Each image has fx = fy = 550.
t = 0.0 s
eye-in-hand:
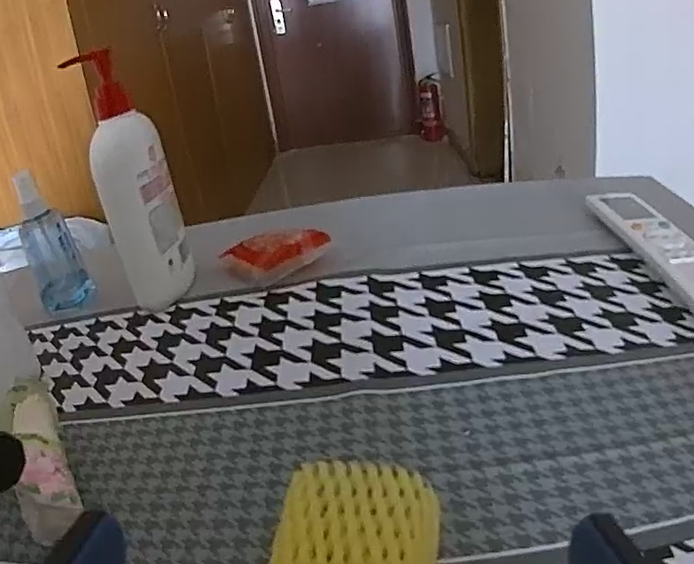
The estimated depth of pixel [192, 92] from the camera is 214.3 cm.
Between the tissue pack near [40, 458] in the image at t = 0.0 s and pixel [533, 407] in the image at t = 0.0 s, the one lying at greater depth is pixel [533, 407] in the image at t = 0.0 s.
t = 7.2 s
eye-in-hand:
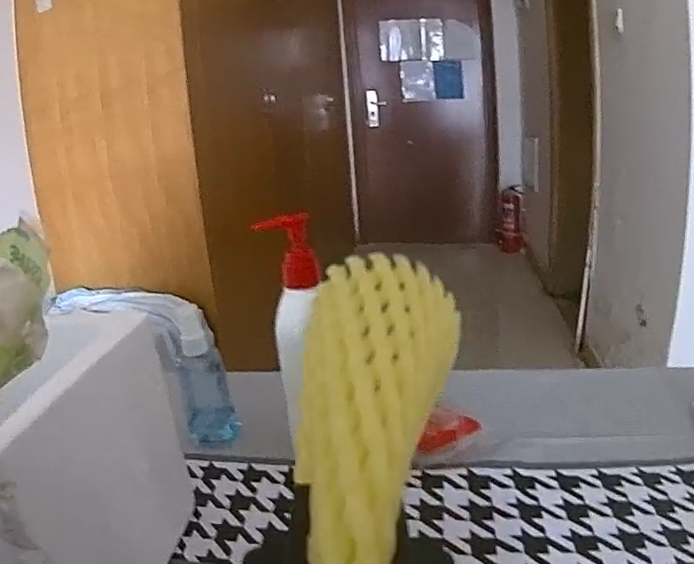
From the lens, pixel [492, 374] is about 54.1 cm away.
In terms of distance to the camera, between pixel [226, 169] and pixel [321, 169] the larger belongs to pixel [321, 169].
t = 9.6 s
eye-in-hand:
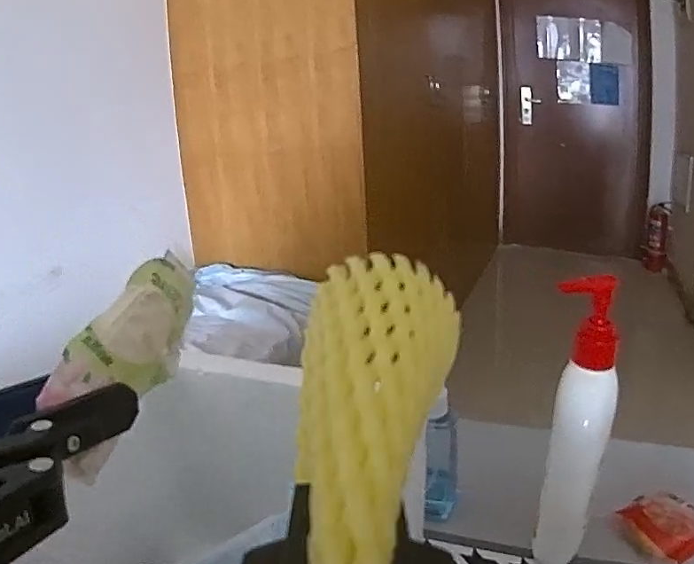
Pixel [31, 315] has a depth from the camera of 112.1 cm.
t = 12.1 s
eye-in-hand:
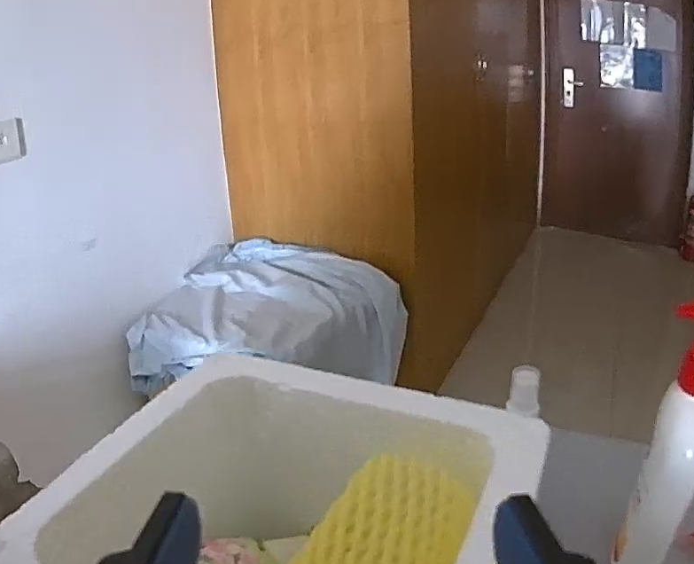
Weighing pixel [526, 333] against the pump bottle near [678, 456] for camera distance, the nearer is the pump bottle near [678, 456].
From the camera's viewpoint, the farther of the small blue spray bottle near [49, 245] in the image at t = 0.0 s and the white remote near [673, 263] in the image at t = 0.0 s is the small blue spray bottle.
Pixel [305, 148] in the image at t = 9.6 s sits 141.5 cm from the camera.
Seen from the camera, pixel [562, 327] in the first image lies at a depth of 30.0 cm.
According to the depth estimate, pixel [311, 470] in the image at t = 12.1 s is 25.4 cm from the camera.
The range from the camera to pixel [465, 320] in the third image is 256.0 cm.
